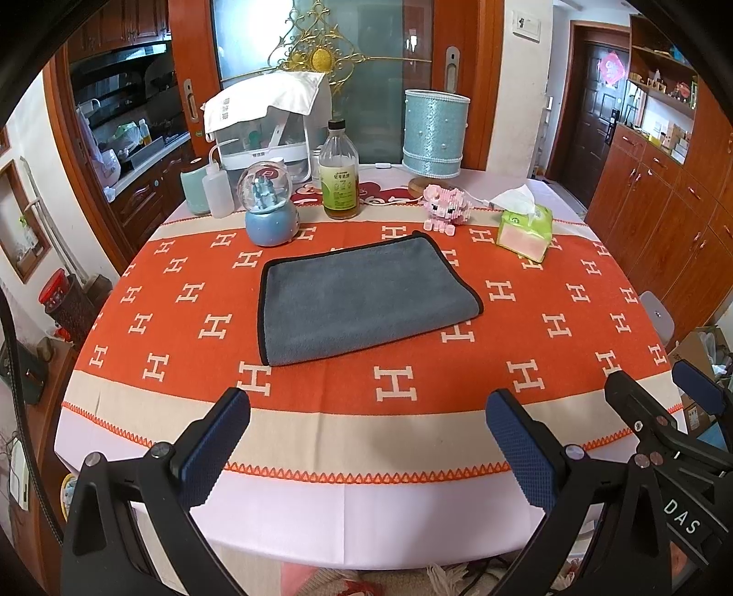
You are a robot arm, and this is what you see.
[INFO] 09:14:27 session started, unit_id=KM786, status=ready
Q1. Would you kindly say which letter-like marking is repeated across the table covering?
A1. The letter H

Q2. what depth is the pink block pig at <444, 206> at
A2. around 475 mm

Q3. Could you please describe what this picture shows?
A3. Two dark gripper jaws reach over a table with an orange and cream cover, where a grey cloth lies in front of a bottle, a snow globe, a pink figure and a tissue pack, with a kitchen and wooden cabinets behind.

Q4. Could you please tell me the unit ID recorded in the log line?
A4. KM786

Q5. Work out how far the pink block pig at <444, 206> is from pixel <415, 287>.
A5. around 186 mm

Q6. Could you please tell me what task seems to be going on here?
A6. Possibly folding or handling a cloth

